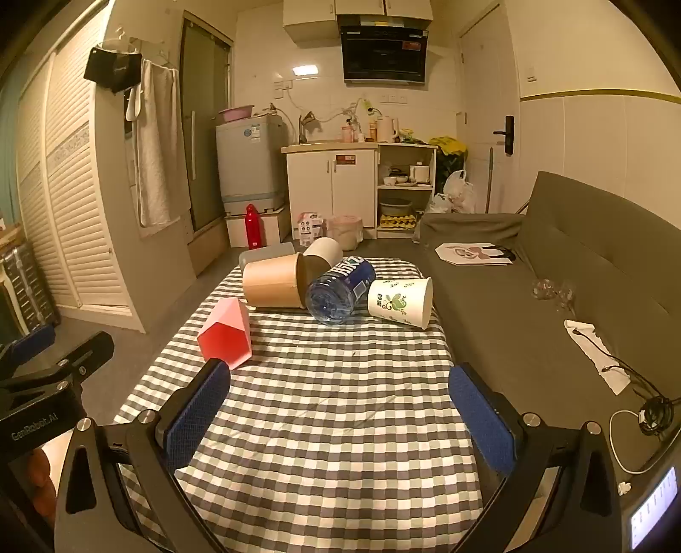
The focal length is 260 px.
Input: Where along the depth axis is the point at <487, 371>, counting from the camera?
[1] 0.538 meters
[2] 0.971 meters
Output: [1] 0.538 meters
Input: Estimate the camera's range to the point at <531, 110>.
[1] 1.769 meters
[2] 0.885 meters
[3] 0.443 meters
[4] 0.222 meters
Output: [2] 0.885 meters
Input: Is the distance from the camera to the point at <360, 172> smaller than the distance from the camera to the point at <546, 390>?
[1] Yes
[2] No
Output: [2] No
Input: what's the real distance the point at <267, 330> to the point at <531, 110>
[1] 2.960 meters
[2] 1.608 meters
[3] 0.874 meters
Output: [2] 1.608 meters
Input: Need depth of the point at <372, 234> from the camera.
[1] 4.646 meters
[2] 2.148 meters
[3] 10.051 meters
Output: [2] 2.148 meters
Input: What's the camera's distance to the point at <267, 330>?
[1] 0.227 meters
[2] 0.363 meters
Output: [2] 0.363 meters
